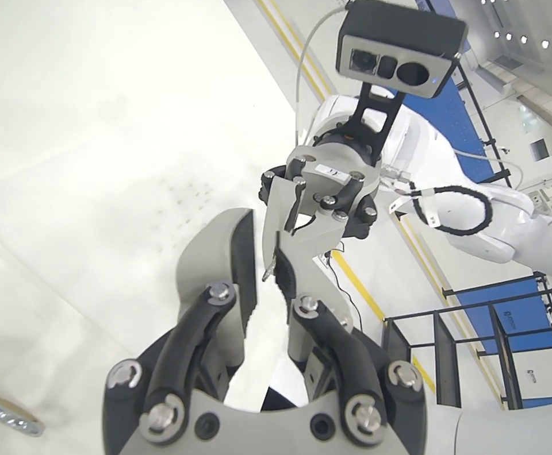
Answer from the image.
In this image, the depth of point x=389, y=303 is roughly 255 centimeters.
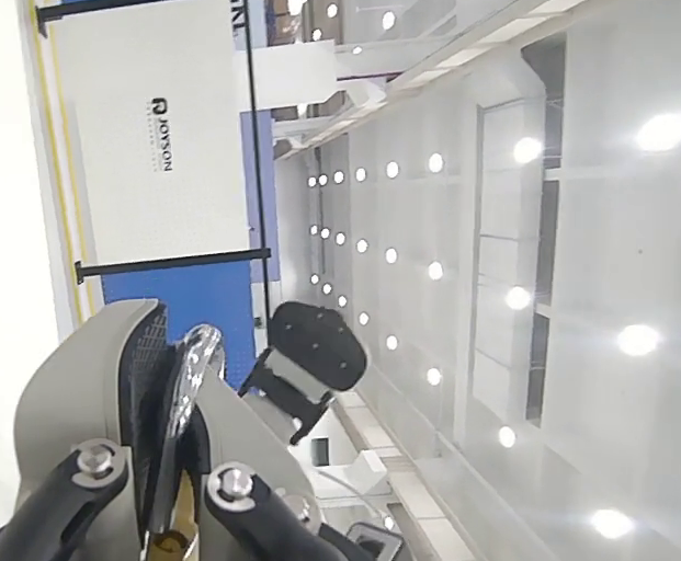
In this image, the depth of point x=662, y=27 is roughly 738 centimeters.
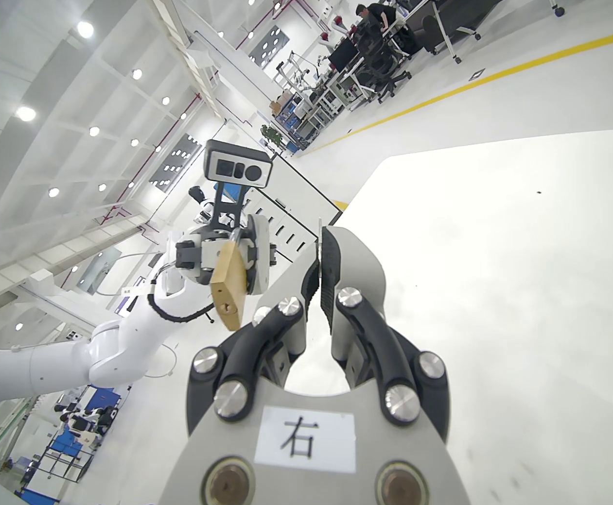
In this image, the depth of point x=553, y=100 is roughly 116 centimeters.
